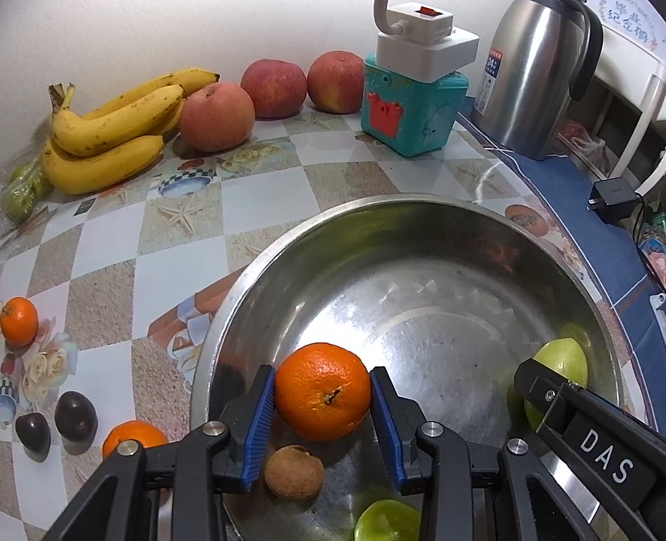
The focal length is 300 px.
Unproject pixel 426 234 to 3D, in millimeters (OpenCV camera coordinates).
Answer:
(58, -23, 176)

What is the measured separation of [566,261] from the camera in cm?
19.7

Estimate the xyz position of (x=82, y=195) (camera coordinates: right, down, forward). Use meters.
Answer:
(-0.260, -0.087, 0.218)

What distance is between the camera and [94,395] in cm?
11.7

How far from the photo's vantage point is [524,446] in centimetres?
6.0

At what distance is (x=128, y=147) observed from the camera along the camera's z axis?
0.210 m

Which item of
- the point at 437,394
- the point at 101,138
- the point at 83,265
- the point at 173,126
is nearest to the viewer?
the point at 437,394

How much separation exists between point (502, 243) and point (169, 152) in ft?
1.018

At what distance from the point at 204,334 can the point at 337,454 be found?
94 millimetres

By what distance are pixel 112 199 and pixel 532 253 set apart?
0.339 metres

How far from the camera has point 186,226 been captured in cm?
19.0

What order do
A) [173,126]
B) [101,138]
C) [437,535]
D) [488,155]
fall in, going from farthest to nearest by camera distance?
[488,155] → [173,126] → [101,138] → [437,535]

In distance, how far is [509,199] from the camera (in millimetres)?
236

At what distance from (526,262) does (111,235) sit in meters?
0.303

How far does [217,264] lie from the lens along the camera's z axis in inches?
6.79

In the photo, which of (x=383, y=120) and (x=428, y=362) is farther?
(x=383, y=120)

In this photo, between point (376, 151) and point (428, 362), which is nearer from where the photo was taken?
point (428, 362)

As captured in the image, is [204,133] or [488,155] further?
[488,155]

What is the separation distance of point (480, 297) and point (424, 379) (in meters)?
0.068

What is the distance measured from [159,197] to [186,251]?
75mm

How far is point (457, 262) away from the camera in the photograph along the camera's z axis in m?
0.179

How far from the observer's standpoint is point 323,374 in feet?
0.331

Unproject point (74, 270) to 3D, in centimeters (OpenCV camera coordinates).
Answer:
(-20.0, -0.6, 16.3)
